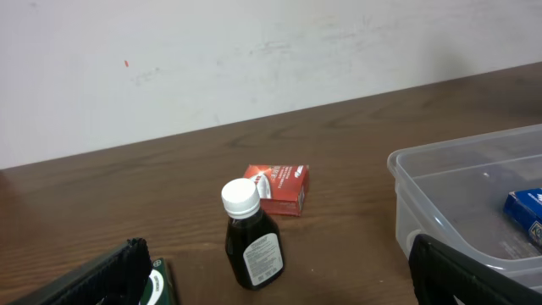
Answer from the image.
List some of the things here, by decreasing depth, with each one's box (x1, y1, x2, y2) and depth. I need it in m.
1. red box: [244, 164, 309, 216]; 0.338 m
2. clear plastic container: [388, 125, 542, 292]; 0.280 m
3. dark bottle with white cap: [222, 178, 285, 290]; 0.237 m

